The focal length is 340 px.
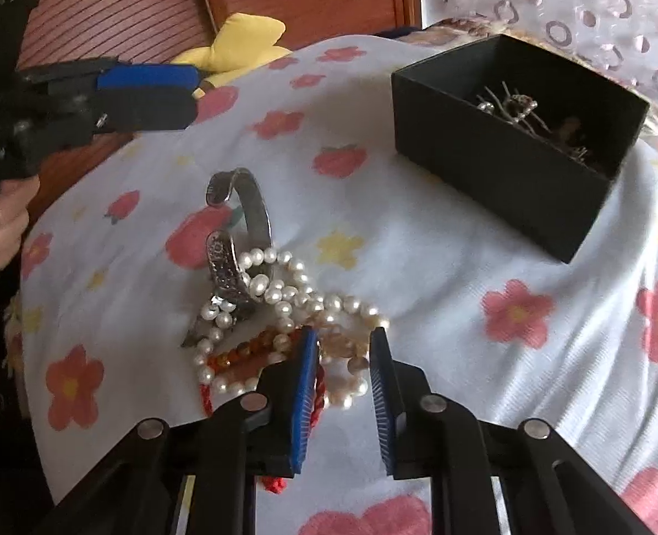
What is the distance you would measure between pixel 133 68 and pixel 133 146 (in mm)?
181

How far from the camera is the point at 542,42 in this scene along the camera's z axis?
867 mm

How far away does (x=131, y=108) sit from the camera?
10.6 centimetres

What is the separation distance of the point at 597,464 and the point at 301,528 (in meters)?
0.121

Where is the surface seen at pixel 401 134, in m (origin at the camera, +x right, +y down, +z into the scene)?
(0.043, -0.080, 0.190)

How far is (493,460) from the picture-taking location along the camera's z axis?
64 millimetres

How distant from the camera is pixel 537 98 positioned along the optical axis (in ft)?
0.638

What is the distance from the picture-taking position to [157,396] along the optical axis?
0.462 feet

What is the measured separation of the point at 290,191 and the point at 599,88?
22.5 centimetres

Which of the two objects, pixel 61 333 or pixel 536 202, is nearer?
pixel 536 202

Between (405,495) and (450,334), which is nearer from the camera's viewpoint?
(405,495)

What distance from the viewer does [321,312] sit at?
14.6cm

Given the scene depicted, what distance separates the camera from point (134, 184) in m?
0.249

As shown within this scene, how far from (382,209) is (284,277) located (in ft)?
0.217

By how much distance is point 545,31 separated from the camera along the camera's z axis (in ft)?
4.064

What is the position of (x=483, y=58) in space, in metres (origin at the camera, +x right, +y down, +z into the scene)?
(0.111, -0.151, 0.193)

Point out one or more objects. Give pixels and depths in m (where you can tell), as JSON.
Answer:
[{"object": "bed sheet", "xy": [455, 269], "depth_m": 0.153}, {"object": "black box", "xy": [505, 159], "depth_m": 0.136}, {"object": "pearl strings", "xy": [290, 291]}, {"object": "metal bangle", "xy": [252, 203]}]
